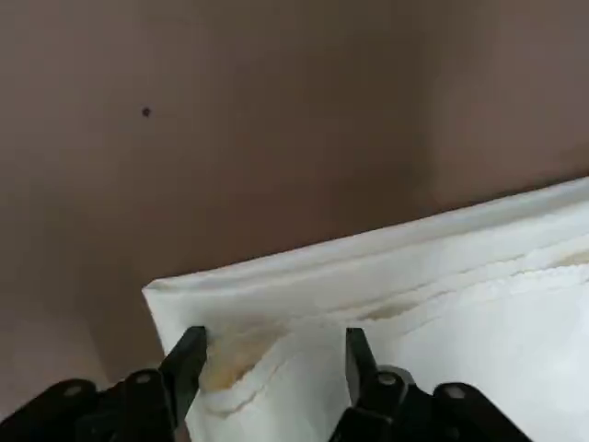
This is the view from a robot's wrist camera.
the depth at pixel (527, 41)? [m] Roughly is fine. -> 0.18 m
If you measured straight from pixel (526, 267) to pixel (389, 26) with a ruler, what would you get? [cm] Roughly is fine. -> 14 cm
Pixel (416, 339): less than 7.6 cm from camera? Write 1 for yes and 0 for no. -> 0
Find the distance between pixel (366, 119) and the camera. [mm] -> 167 mm
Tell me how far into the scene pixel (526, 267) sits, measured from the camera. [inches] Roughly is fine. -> 7 in
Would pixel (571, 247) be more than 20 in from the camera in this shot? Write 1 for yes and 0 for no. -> 0
